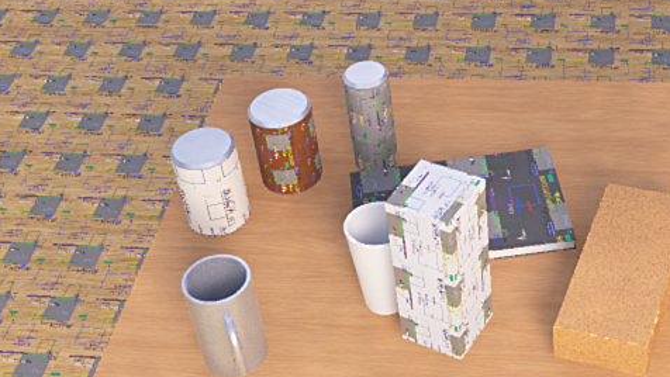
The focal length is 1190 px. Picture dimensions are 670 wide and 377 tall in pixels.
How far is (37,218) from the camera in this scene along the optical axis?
8.726ft

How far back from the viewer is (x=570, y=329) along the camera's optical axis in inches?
45.57

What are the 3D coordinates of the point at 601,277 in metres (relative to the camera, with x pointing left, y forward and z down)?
(-0.273, 1.204, 0.091)

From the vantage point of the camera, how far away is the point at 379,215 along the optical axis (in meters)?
1.246

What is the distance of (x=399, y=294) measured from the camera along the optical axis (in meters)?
1.195

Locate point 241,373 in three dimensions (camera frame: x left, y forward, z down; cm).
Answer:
(9.2, 117.6, 18.2)

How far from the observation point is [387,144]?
141.7 cm

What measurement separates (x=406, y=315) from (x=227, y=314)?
0.183m

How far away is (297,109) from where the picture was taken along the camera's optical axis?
1.377 metres

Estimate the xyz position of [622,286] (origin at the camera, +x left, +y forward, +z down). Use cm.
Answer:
(-29.1, 119.1, 9.9)

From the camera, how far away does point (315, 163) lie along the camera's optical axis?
1423 mm

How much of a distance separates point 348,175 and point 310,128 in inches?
3.58

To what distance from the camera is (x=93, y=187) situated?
2.717 metres

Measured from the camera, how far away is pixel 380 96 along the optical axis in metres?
1.370

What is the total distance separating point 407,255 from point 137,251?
1.476 m
